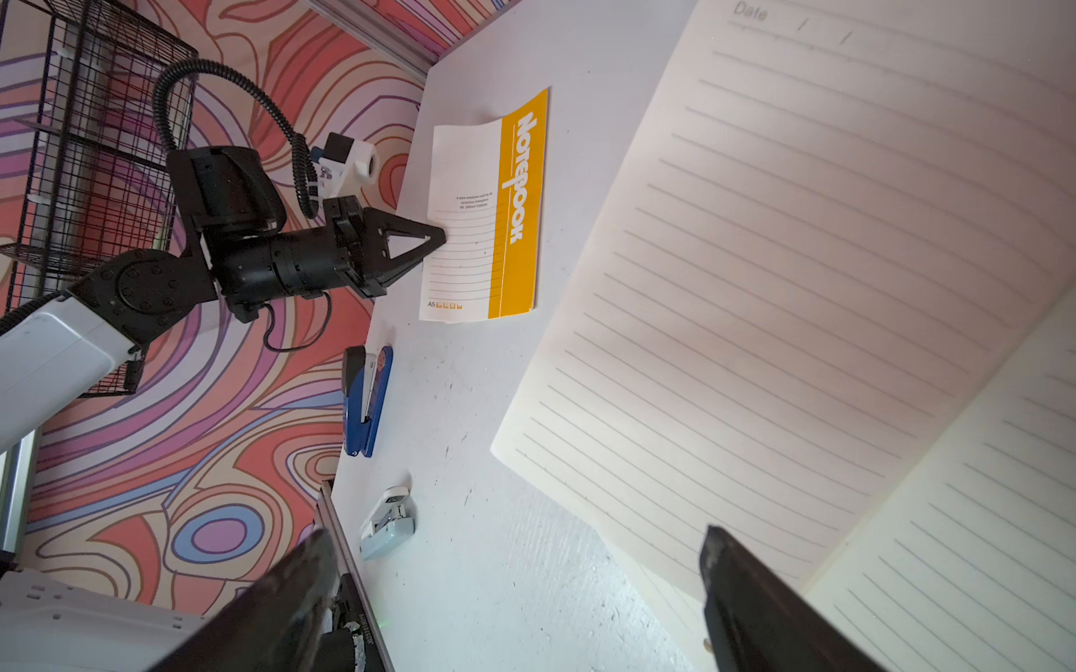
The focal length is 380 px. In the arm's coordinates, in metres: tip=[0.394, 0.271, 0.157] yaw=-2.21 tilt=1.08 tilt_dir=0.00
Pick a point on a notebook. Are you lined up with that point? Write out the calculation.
Notebook: at (827, 257)
Where the gripper would land if it went straight down: (687, 523)
Error right in the image ≈ 0.063 m
Error up in the image ≈ 0.083 m
Image right, in the arm's axes = (cos(yaw), sin(yaw)) = (cos(-2.21), sin(-2.21)) = (-0.597, -0.803)
Image up, in the arm's axes = (-sin(yaw), cos(yaw)) = (0.803, -0.597)
Move = error right * image right + error up * image up = 0.063 * (-0.597, -0.803) + 0.083 * (0.803, -0.597) = (0.029, -0.100) m
Target = tip + move = (0.394, 0.271) + (0.029, -0.100) = (0.423, 0.171) m
Distance to move = sqrt(0.029^2 + (-0.100)^2) = 0.104 m
Lined up (within 0.02 m)? 0.104 >= 0.02, so no
